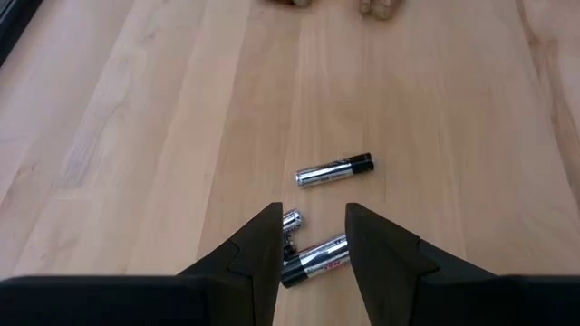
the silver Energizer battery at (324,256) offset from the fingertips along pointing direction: 0.022 m
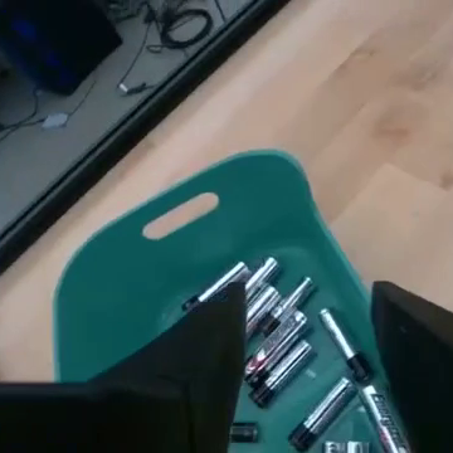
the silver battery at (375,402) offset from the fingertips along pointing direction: 0.063 m
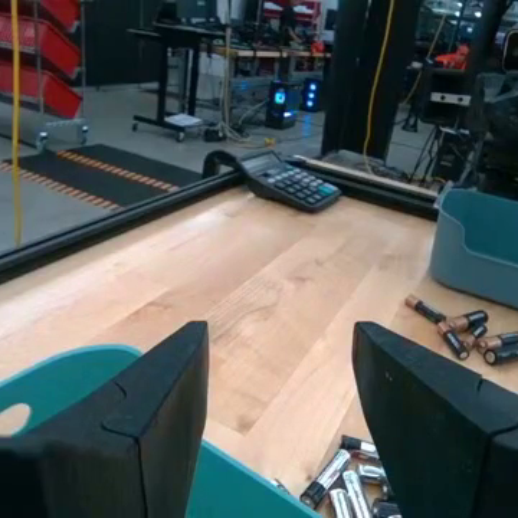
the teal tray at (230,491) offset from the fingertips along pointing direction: 0.041 m
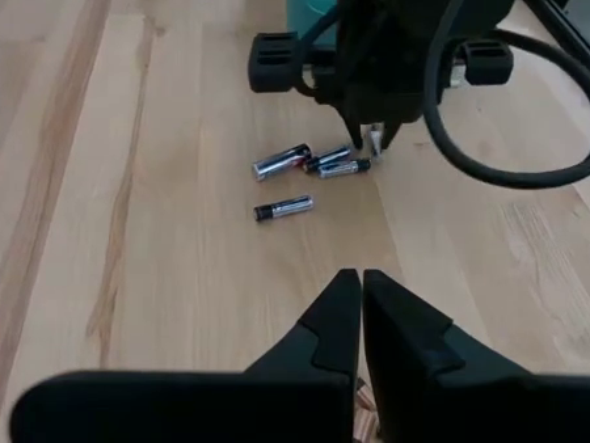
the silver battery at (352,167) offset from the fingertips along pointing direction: 0.239 m
